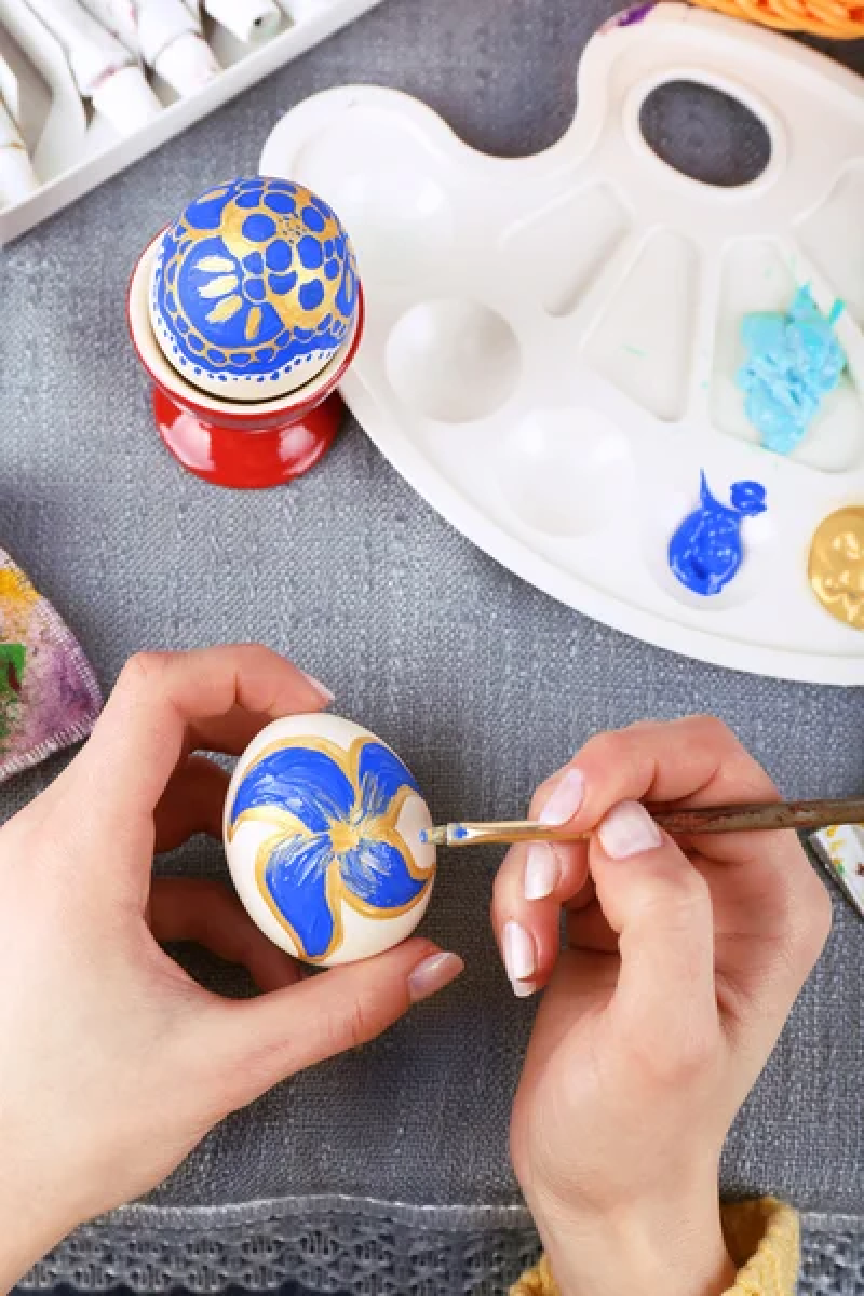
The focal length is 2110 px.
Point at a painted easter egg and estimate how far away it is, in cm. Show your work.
Position in the image: (327, 839)
Opposite edges: (292, 716), (363, 957)
Size in pixels = √((363 − 292)² + (957 − 716)²) = 251 px
Actual size ≈ 5.2 cm
Distance from the camera = focal length × actual size ÷ size in pixels = 2110 × 5.2 ÷ 251 = 43.7 cm
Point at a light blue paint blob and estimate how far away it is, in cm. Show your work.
Position in the image: (789, 368)
Opposite edges: (774, 450), (806, 286)
Size in pixels = √((806 − 774)² + (450 − 286)²) = 167 px
Actual size ≈ 4.2 cm
Distance from the camera = focal length × actual size ÷ size in pixels = 2110 × 4.2 ÷ 167 = 53.1 cm
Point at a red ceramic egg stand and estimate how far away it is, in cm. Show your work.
Position in the image: (238, 422)
Opposite edges: (132, 342), (322, 454)
Size in pixels = √((322 − 132)² + (454 − 342)²) = 221 px
Actual size ≈ 5.3 cm
Distance from the camera = focal length × actual size ÷ size in pixels = 2110 × 5.3 ÷ 221 = 50.6 cm
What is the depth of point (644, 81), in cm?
54.3
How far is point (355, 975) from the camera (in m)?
0.435
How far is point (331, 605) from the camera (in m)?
0.519
